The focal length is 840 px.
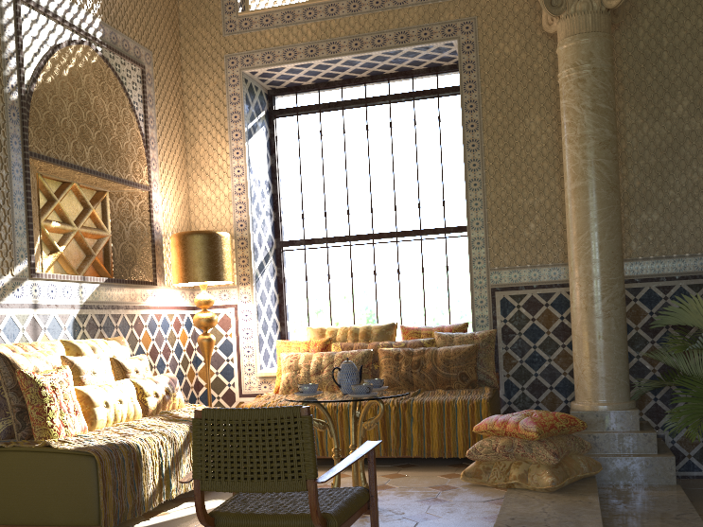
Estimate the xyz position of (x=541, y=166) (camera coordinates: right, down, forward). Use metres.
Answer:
(2.25, -1.13, 10.11)

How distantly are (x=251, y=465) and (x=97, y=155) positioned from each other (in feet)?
19.5

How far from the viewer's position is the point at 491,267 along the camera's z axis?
33.4 feet

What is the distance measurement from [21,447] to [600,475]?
5.60 meters

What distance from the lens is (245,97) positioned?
11.2m

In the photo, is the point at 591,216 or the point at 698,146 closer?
the point at 591,216

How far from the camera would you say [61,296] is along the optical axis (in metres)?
8.22

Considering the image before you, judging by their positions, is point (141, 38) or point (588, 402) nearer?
point (588, 402)

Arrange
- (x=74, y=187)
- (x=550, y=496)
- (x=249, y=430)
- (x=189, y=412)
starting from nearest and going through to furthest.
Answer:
1. (x=249, y=430)
2. (x=550, y=496)
3. (x=189, y=412)
4. (x=74, y=187)

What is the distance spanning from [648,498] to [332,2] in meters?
6.99

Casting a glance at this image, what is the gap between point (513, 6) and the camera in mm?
10313

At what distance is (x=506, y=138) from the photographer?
1024 cm

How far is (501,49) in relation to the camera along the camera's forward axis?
10315mm

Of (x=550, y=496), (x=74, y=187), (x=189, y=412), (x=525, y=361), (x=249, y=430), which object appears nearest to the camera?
(x=249, y=430)

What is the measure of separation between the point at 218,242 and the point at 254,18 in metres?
3.13

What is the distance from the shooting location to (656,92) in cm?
983

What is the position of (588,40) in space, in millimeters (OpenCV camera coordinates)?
(2493, -2342, 9147)

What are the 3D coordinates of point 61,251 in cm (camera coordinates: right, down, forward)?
(-302, -13, 872)

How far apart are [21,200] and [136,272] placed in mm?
2355

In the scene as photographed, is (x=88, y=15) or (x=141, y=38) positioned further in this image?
(x=141, y=38)

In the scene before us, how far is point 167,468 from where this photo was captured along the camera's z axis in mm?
7213

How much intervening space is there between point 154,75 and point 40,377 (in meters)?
5.10

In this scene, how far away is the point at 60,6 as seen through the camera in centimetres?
868
